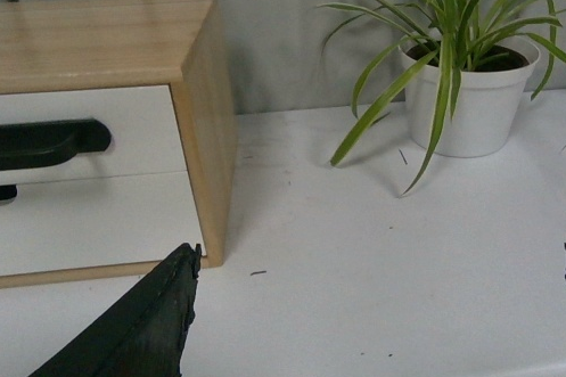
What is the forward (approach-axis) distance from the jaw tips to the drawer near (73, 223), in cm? Something like 23.4 centimeters.
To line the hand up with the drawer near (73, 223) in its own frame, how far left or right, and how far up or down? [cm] Go 23.4 centimeters to the left and 19.3 centimeters down.
